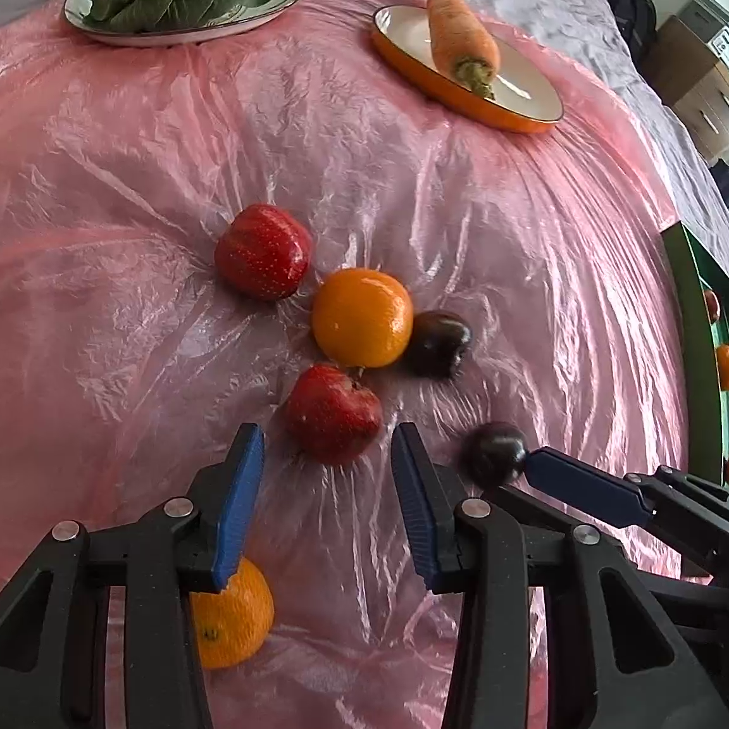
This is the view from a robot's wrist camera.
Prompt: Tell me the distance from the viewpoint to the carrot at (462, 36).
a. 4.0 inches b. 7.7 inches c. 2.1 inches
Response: b

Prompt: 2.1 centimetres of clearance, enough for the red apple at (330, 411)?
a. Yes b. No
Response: b

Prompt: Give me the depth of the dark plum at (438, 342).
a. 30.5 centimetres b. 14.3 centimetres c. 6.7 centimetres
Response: b

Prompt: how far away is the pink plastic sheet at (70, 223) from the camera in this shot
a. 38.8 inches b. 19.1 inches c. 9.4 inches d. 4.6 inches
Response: d

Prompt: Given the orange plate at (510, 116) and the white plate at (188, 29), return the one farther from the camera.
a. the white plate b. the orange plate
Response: b

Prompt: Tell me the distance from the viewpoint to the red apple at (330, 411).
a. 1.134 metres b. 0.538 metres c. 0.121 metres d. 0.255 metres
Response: c

